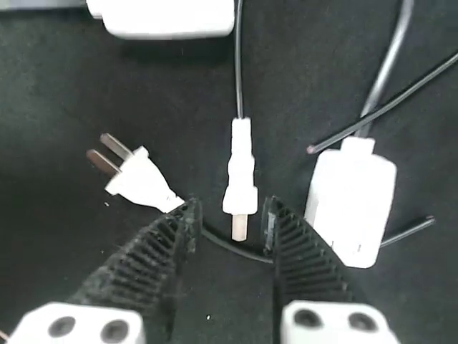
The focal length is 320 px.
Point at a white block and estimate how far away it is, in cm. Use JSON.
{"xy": [164, 18], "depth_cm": 12.1}
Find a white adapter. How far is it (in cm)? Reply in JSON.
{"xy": [351, 205], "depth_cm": 13.7}
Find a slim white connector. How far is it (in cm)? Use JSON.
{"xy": [240, 176], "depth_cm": 13.9}
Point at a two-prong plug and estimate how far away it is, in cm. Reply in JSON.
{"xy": [135, 179], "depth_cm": 13.9}
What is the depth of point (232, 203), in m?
0.141
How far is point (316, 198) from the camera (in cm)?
14.1
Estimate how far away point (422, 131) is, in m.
0.150
